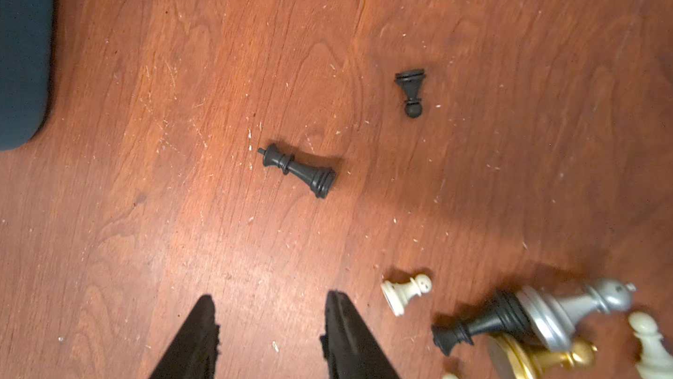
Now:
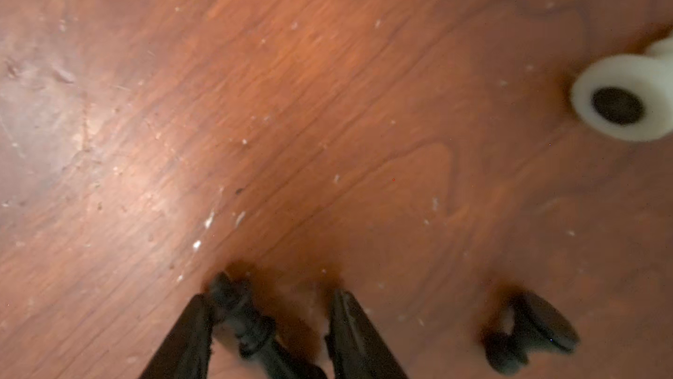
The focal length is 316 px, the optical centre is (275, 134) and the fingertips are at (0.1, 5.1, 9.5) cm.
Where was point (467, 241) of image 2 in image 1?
[359, 71]
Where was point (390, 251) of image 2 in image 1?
[328, 98]
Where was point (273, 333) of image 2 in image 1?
[293, 159]
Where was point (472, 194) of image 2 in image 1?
[345, 51]
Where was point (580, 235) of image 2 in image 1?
[409, 32]
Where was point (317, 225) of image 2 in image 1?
[291, 108]
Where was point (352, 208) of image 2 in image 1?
[300, 92]
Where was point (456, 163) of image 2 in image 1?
[329, 45]
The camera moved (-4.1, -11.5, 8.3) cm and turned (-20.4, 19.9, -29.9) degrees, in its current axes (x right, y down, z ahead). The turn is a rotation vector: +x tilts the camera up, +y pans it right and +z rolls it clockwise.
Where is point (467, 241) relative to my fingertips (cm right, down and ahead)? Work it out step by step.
In image 1: (359, 71)
Lens distortion: small
Without the rotation = (359, 71) rotated by (20.4, -19.9, 29.9) degrees = (306, -21)
Parallax in y = -21 - 241 = -262 px
Pixels from centre = -21 - 134 = -155 px
Depth = (focal length · move down - pixels from centre · move ahead) / parallax = (316 · (-11.5) - (-155) · 8.3) / (-262) = (-3634 - (-1286.5)) / (-262) = -2347.5 / (-262) = 9.0 cm
Right of the camera ≈ 5.5 cm
Down from the camera ≈ 2.8 cm
From the fingertips = (right, down, depth) - fingertips = (5.5, 2.8, 9.0) - (0.1, 5.1, 9.5) = (5.4, -2.3, -0.5) cm
If I closed now, would that point be between the fingertips? no
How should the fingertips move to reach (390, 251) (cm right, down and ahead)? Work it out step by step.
In image 1: (328, 98)
Lens distortion: small
Without the rotation = (328, 98) rotated by (20.4, -19.9, 29.9) degrees = (264, -15)
Parallax in y = -15 - 251 = -266 px
Pixels from centre = -15 - 134 = -149 px
Depth = (focal length · move down - pixels from centre · move ahead) / parallax = (316 · (-11.5) - (-149) · 8.3) / (-266) = (-3634 - (-1236.7)) / (-266) = -2397.3 / (-266) = 9.0 cm
Right of the camera ≈ 3.3 cm
Down from the camera ≈ 3.1 cm
From the fingertips = (right, down, depth) - fingertips = (3.3, 3.1, 9.0) - (0.1, 5.1, 9.5) = (3.2, -2.0, -0.5) cm
If I closed now, would that point be between the fingertips? no
